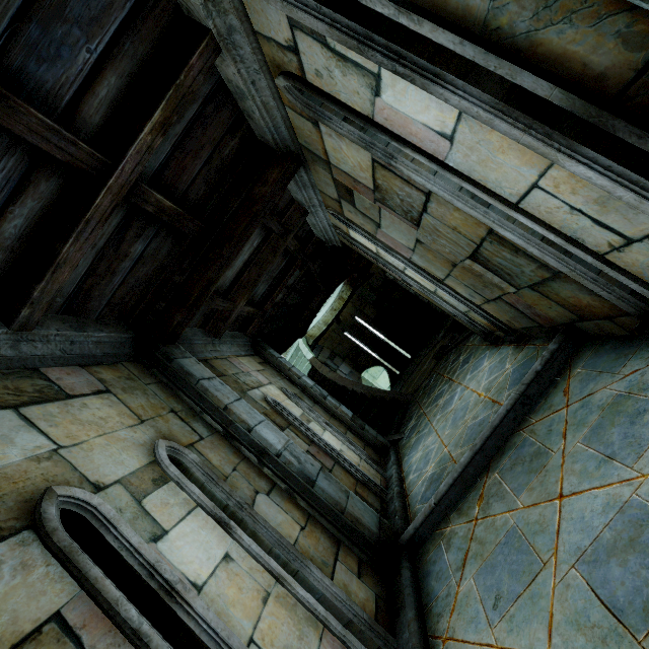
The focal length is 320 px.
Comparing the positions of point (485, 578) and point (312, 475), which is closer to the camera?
point (485, 578)

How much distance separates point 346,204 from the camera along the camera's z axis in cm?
474

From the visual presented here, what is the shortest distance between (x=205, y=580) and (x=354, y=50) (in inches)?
134

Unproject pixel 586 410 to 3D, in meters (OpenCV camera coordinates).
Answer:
(2.15, 0.70, 2.66)

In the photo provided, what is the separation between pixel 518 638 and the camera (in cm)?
189

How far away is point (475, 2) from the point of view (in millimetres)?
1331

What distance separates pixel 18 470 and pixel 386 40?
10.7 ft

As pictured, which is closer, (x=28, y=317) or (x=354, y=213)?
(x=28, y=317)

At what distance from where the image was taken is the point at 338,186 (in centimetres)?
429

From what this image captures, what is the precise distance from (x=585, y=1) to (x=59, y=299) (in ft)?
13.7

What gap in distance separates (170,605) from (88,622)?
0.42 meters

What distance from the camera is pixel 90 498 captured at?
201cm

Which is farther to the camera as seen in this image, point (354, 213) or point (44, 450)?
point (354, 213)

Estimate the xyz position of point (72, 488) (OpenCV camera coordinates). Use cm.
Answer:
(-155, 100, 199)

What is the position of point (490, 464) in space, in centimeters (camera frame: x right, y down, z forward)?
(173, 147, 339)

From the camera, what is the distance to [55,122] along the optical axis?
2.28 m

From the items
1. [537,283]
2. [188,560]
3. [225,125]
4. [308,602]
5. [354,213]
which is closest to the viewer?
[188,560]

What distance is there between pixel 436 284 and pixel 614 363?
2795 mm

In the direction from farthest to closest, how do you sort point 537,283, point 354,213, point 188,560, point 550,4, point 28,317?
point 354,213
point 537,283
point 28,317
point 188,560
point 550,4

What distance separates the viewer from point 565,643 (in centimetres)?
166

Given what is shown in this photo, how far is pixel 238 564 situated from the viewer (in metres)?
2.34

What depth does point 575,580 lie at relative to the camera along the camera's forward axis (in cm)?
182

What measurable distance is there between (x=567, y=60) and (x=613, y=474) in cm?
231
